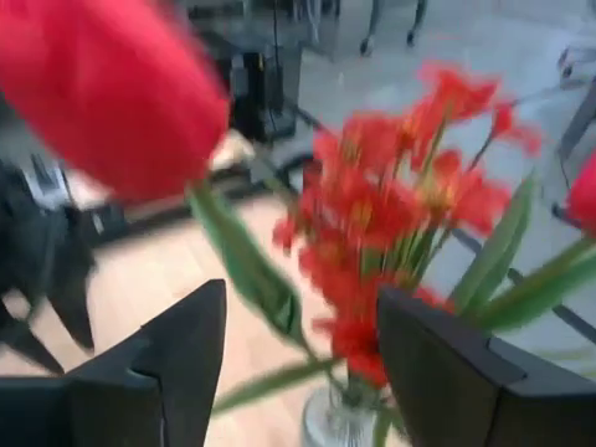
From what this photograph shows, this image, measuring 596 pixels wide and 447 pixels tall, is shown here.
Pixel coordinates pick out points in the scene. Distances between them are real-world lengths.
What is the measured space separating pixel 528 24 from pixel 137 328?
5088 mm

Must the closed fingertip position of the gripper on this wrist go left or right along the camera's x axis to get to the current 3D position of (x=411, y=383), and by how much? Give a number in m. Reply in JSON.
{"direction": "right", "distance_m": 0.022}

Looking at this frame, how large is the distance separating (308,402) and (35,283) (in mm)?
201

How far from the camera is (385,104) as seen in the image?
274.7 centimetres

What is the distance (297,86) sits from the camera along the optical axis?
2.253 metres

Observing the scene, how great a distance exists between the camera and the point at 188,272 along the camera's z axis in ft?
1.582

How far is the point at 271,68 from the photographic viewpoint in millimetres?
2034

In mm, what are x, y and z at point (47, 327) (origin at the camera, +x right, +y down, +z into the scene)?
(-270, 112, 409)

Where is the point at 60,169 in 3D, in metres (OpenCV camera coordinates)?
(-0.358, -0.081, 0.574)

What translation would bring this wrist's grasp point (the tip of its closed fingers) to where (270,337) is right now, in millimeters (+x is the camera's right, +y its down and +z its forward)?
(-32, 102, 316)

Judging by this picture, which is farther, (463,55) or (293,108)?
(463,55)

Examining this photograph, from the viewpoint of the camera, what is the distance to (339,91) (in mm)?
2879

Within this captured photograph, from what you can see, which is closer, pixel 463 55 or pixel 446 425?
pixel 446 425

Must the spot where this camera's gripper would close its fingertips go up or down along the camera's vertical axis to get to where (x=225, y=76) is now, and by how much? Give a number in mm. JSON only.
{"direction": "up", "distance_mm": 751}

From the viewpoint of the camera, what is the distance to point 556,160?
2.381 m

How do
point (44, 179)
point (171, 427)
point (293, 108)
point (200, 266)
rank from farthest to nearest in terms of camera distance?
point (293, 108) → point (44, 179) → point (200, 266) → point (171, 427)

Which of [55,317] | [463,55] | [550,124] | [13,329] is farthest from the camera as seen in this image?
[463,55]

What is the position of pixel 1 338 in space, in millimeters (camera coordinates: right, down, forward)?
(-195, 76, 246)

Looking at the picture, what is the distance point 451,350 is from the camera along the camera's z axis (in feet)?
0.235

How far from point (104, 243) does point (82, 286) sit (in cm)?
22.2

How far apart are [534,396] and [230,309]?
41.3 cm

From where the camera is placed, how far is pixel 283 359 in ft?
1.339

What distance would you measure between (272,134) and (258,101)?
0.224m

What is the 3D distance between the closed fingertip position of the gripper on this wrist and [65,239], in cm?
20.0

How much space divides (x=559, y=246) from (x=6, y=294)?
207.5 cm

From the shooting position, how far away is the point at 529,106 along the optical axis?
289.7 centimetres

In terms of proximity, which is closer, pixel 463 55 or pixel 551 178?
pixel 551 178
